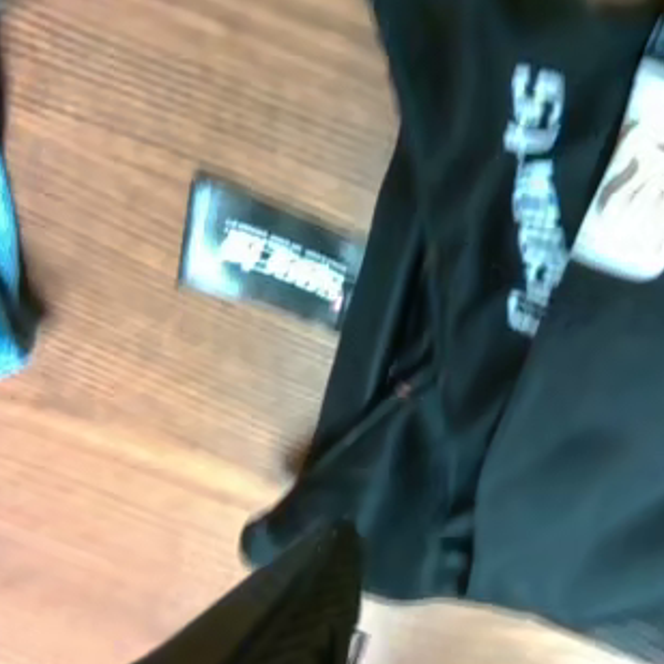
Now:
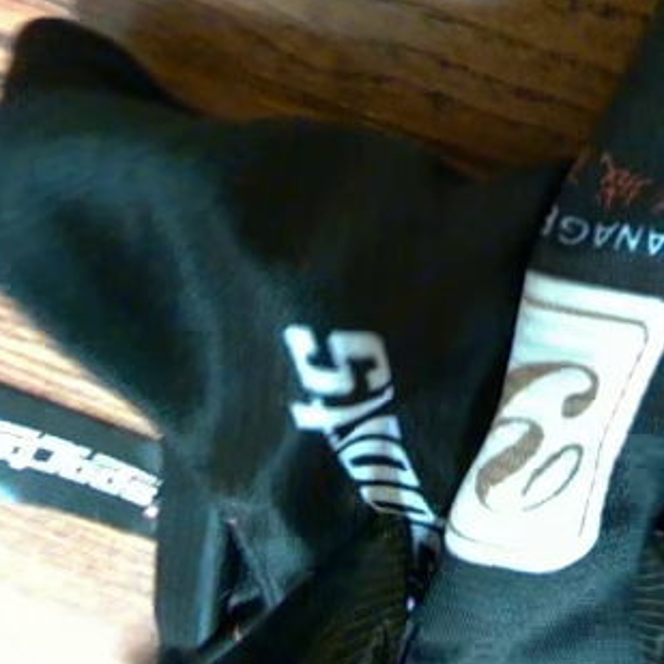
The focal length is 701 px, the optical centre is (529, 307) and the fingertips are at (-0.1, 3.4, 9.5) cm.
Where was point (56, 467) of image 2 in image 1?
[273, 269]
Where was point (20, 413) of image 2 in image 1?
[258, 218]
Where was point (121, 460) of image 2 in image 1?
[324, 255]
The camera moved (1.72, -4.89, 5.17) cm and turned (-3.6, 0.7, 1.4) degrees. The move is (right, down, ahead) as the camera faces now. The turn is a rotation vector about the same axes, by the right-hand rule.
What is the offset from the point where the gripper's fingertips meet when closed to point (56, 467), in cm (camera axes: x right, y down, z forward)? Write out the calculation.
In image 1: (273, 269)
Lens distortion: small
With the camera's turn undone = (273, 269) rotated by (3.6, -0.7, -1.4) degrees = (260, 231)
Disparity in y = 231 - 467 = -236 px
Pixels from centre = 231 - 307 = -76 px
Depth = (focal length × move down - pixels from centre × move ahead) / disparity = (701 × (-4.89) - (-76) × 5.17) / (-236) = (-3427.89 - (-392.92)) / (-236) = -3034.97 / (-236) = 12.9 cm
Right of the camera = (x - centre x) × depth / focal length = (56 - 529) × 12.9 / 701 = -8.7 cm
Down from the camera = (y - centre y) × depth / focal length = (467 - 307) × 12.9 / 701 = 2.9 cm
From the fingertips = (right, down, depth) - fingertips = (-8.7, 2.9, 12.9) - (-0.1, 3.4, 9.5) = (-8.6, -0.5, 3.4) cm
Between the fingers? no
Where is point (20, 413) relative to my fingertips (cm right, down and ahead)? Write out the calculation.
In image 1: (258, 218)
Lens distortion: small
With the camera's turn undone = (258, 218) rotated by (3.6, -0.7, -1.4) degrees = (243, 179)
Disparity in y = 179 - 413 = -234 px
Pixels from centre = 179 - 307 = -128 px
Depth = (focal length × move down - pixels from centre × move ahead) / disparity = (701 × (-4.89) - (-128) × 5.17) / (-234) = (-3427.89 - (-661.76)) / (-234) = -2766.13 / (-234) = 11.8 cm
Right of the camera = (x - centre x) × depth / focal length = (20 - 529) × 11.8 / 701 = -8.6 cm
Down from the camera = (y - centre y) × depth / focal length = (413 - 307) × 11.8 / 701 = 1.8 cm
From the fingertips = (right, down, depth) - fingertips = (-8.6, 1.8, 11.8) - (-0.1, 3.4, 9.5) = (-8.5, -1.6, 2.3) cm
Between the fingers? no
